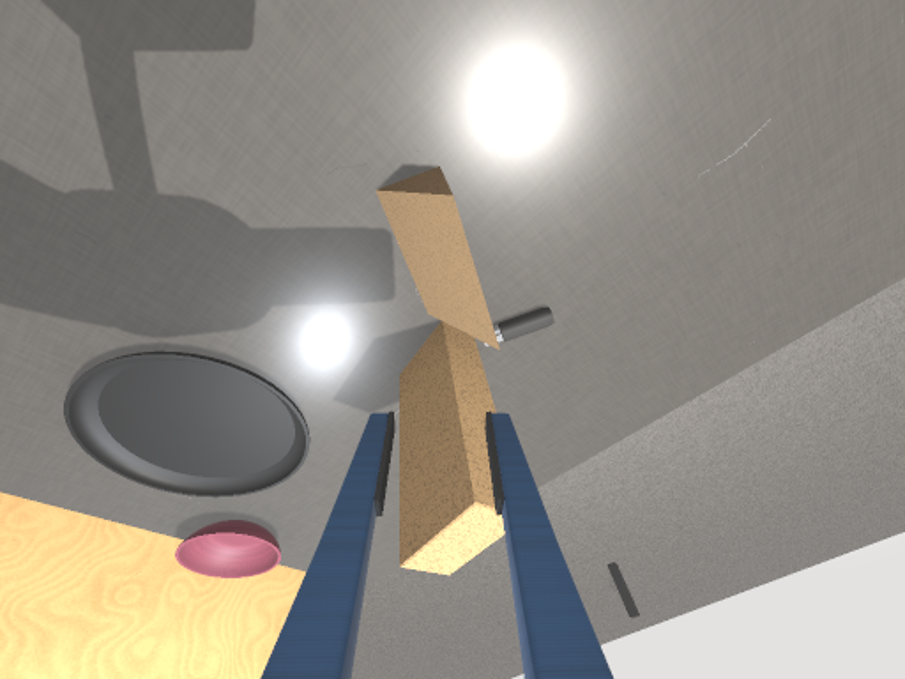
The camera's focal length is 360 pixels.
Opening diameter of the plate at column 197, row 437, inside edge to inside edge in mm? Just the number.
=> 169
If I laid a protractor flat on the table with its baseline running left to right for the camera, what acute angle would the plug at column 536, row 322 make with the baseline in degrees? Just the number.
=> 19
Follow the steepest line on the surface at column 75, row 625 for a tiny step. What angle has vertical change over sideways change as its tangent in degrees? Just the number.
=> 90
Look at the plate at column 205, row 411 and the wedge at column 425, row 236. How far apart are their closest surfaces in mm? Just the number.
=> 131
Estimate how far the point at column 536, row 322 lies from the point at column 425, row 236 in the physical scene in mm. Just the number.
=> 114
